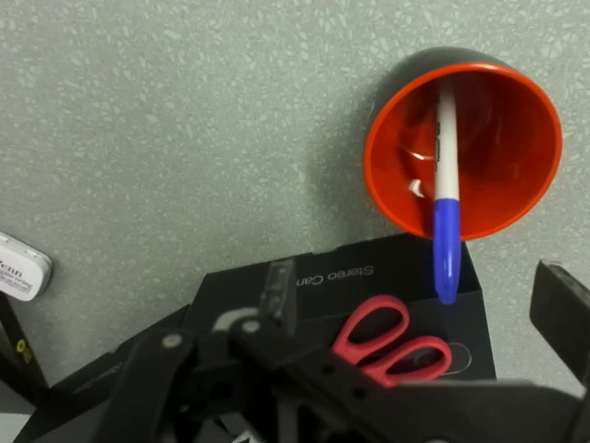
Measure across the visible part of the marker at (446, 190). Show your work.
Actual span ≈ 12.1 cm
Endpoints: (446, 81), (446, 304)
Span in the image = 304 - 81 = 223 px
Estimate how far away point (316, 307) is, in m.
0.291
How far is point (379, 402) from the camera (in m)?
0.081
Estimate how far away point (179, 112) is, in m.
0.301
